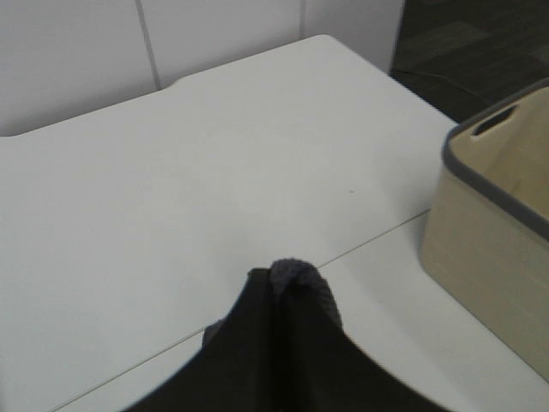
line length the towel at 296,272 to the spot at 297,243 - 53.3 centimeters
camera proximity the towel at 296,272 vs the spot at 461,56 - the towel at 296,272
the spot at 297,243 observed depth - 63.9 centimeters
